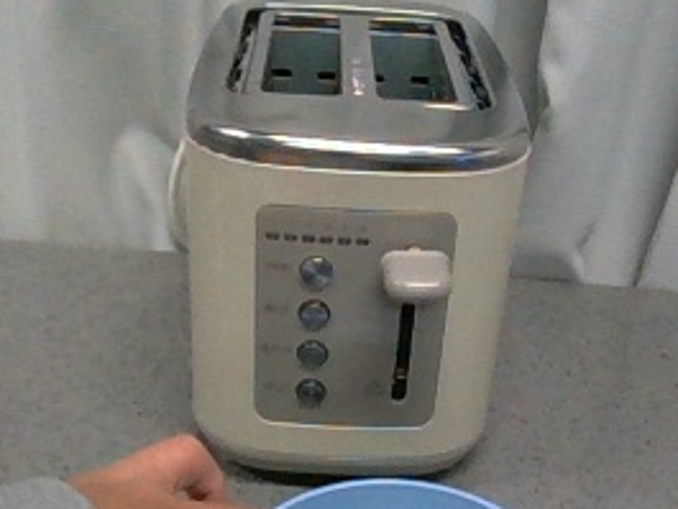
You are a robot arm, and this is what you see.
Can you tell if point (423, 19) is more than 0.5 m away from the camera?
yes
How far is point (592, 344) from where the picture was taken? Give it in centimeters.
about 65.6 cm
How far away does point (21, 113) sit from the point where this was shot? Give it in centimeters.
about 70.8 cm
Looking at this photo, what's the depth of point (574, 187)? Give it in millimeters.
about 689 mm
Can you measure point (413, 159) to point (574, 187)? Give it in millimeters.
about 288 mm
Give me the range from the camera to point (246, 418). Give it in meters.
about 0.485 m
